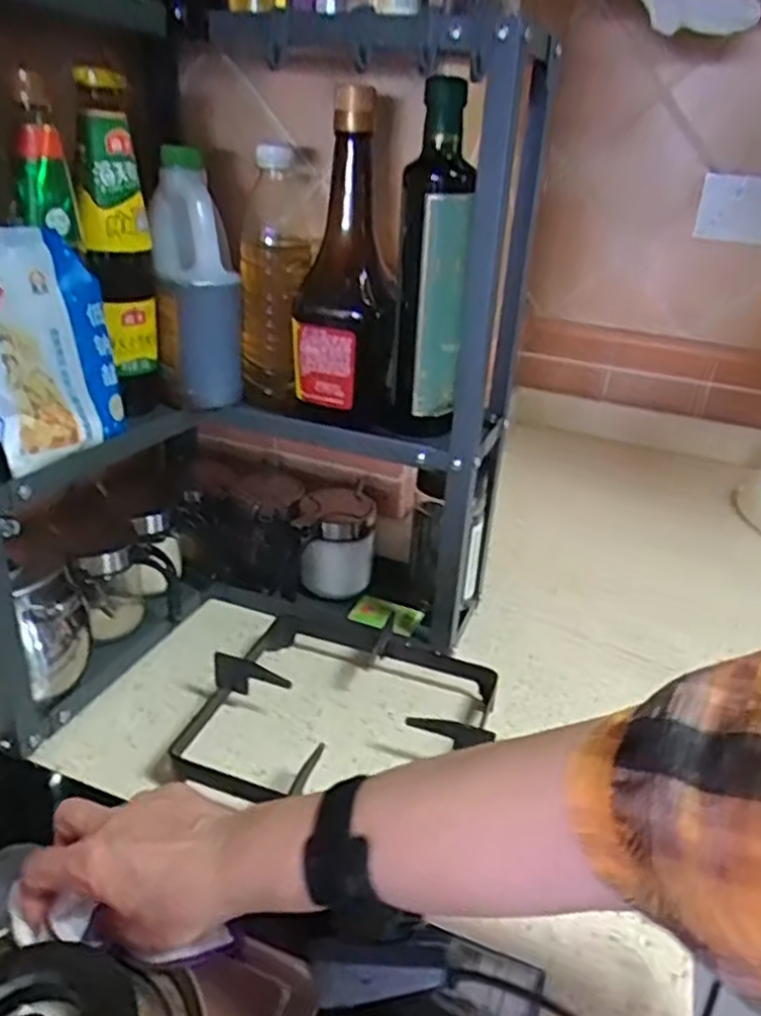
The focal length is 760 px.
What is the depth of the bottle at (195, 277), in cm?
70.0
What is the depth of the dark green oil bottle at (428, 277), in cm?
64.6
